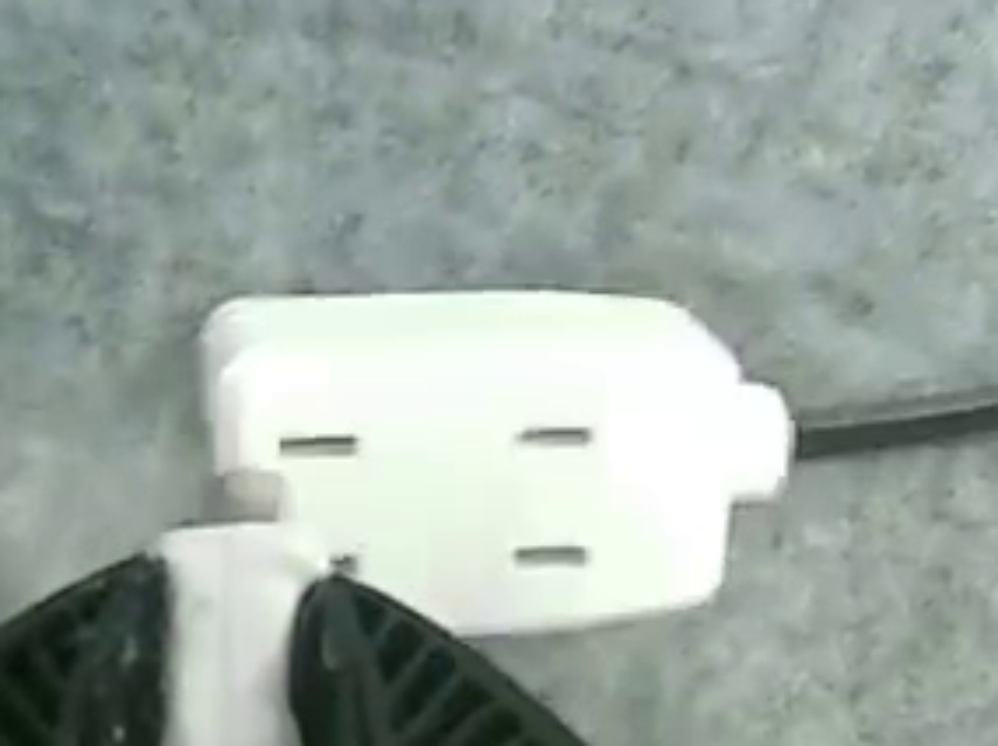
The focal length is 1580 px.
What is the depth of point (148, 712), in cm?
12.5
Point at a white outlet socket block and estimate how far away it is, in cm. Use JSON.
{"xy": [513, 460], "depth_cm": 14.9}
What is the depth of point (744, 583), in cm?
18.1
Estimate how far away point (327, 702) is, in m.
0.12
